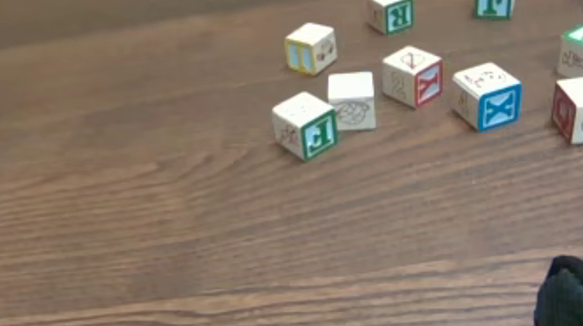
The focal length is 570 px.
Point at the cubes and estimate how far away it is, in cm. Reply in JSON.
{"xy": [485, 97], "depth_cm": 36.3}
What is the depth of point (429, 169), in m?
0.353
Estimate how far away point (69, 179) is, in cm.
41.1
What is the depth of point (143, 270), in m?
0.323
